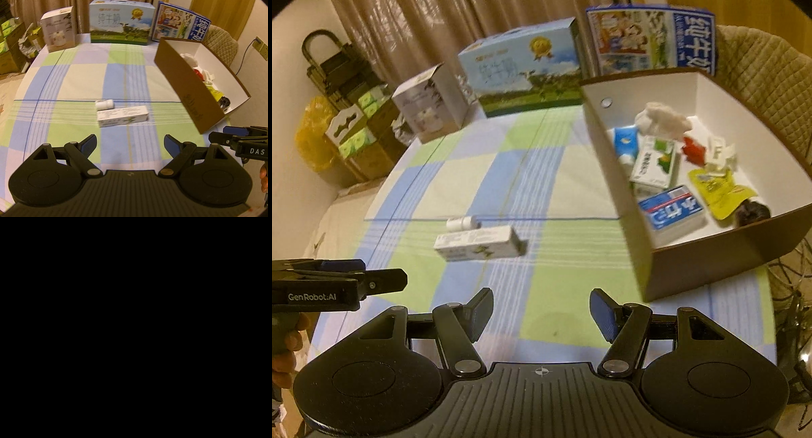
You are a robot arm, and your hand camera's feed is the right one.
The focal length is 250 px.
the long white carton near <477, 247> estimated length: 13.6 centimetres
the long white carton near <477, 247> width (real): 4.6 centimetres
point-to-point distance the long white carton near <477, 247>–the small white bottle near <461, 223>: 6.9 centimetres
